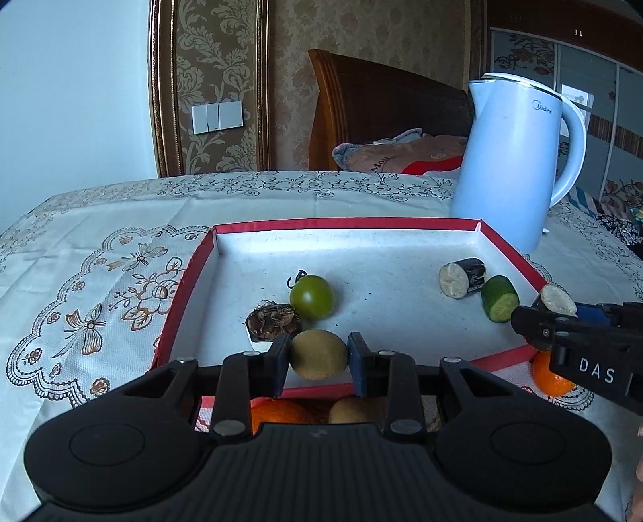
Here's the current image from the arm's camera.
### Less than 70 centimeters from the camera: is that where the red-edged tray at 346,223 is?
yes

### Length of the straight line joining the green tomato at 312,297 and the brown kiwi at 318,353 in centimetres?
8.9 centimeters

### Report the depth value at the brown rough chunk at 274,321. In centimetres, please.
20.1 centimeters

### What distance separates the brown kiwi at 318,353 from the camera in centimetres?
13.6 centimeters

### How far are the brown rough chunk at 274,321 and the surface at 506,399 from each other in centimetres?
15.9 centimeters

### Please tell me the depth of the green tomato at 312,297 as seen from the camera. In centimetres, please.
22.4 centimeters

